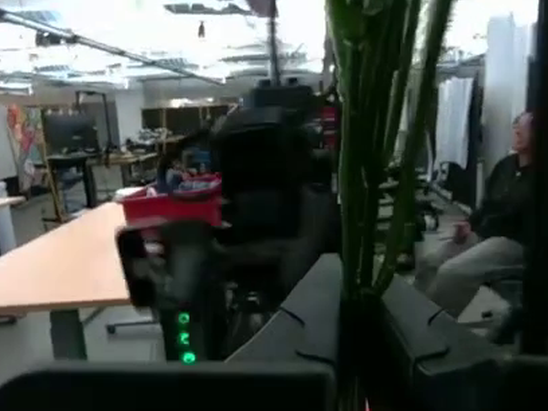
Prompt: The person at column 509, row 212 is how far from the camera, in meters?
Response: approximately 2.159 m

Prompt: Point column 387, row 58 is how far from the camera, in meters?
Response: approximately 0.079 m

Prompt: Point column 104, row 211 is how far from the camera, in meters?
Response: approximately 2.890 m

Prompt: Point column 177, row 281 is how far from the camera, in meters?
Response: approximately 0.272 m

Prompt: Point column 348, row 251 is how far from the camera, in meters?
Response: approximately 0.093 m

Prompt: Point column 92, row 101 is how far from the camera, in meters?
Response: approximately 5.229 m

